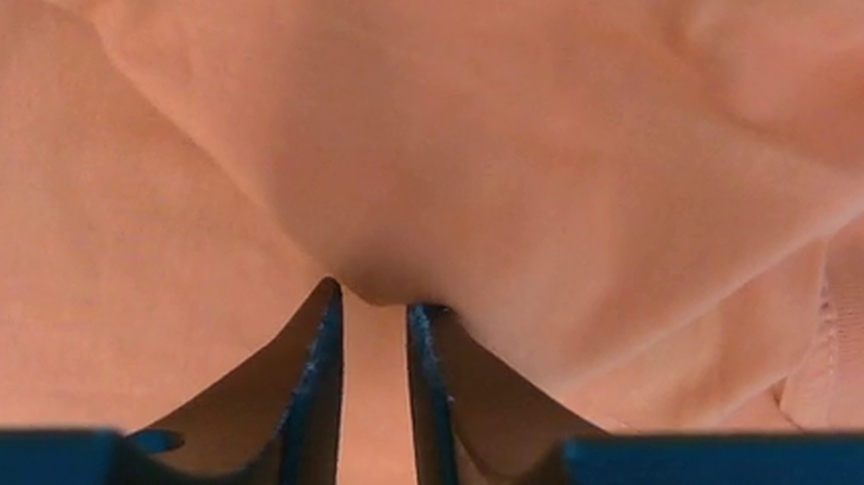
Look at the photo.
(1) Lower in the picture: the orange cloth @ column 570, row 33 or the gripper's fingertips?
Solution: the gripper's fingertips
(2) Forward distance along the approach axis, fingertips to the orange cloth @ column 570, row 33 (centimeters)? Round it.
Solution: 4
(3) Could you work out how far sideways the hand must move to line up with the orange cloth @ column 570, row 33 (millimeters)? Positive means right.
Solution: +37
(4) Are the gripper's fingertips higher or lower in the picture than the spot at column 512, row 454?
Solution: higher
